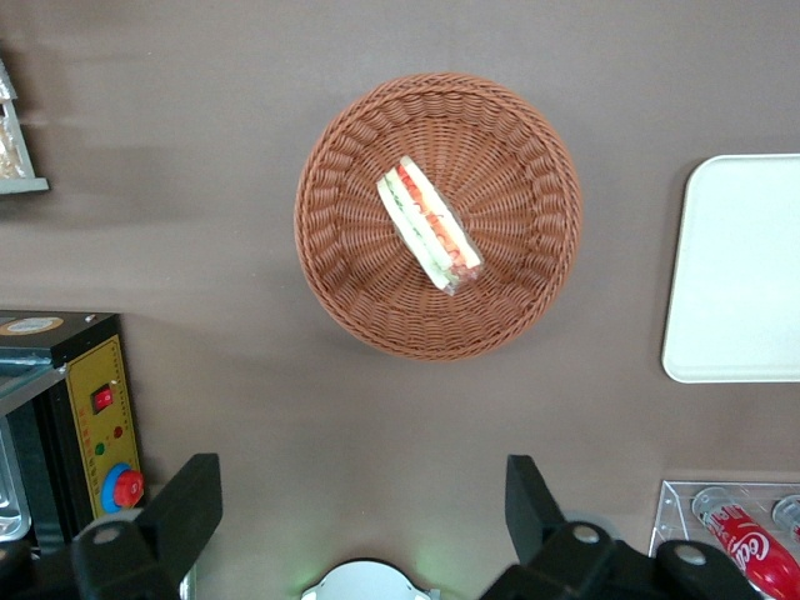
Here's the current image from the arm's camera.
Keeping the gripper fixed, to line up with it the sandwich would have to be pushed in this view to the left.
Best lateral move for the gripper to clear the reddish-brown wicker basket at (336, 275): right.
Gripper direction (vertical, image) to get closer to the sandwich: up.
